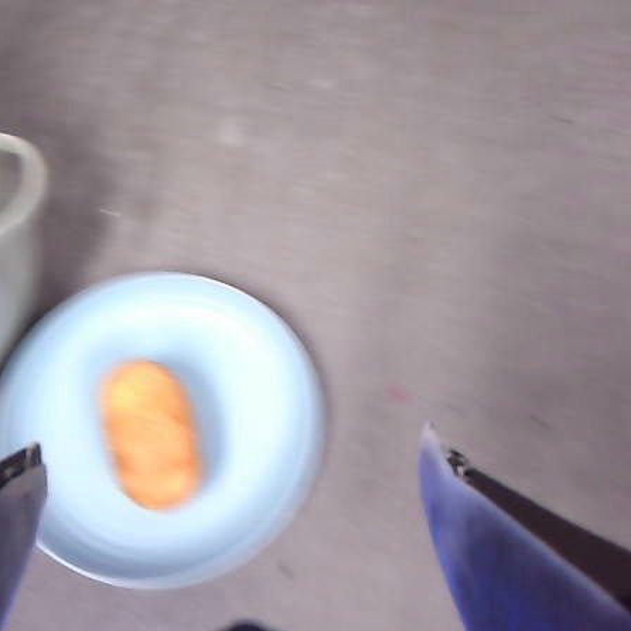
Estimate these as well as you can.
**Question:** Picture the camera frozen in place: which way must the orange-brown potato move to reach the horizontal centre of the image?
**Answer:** Right

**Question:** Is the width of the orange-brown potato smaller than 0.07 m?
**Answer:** Yep

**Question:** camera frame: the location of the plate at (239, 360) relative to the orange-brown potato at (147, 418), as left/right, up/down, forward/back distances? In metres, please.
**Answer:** 0.052 m right, then 0.031 m up, then 0.065 m forward

